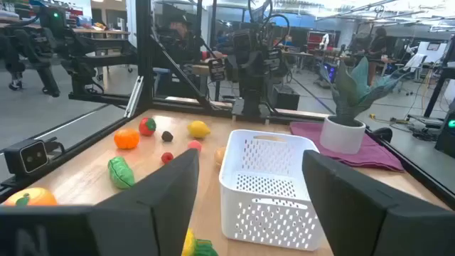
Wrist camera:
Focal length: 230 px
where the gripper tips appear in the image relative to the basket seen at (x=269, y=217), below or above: Above.
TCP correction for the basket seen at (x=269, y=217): 1.6 inches to the right, 5.6 inches down.
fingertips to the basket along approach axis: 4.9 inches.
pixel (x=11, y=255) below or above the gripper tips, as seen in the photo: Below.
